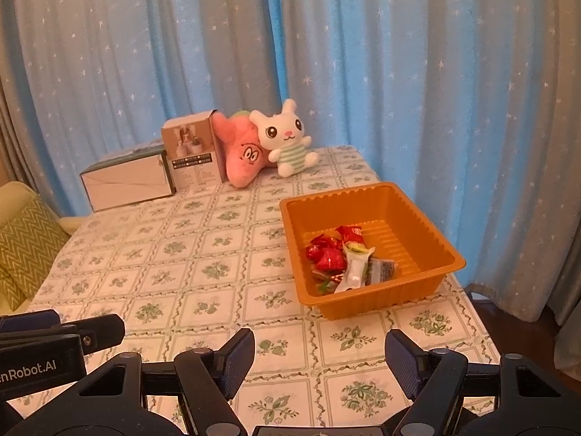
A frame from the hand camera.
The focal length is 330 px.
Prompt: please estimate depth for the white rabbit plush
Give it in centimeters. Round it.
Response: The white rabbit plush sits 76 cm from the camera.

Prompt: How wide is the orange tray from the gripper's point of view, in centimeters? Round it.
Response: The orange tray is approximately 22 cm in width.

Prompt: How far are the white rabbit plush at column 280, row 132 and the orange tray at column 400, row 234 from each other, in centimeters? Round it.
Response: Going straight from the white rabbit plush at column 280, row 132 to the orange tray at column 400, row 234 covers 41 cm.

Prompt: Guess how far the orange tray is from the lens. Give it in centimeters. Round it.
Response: The distance between the camera and the orange tray comes out to 56 cm.

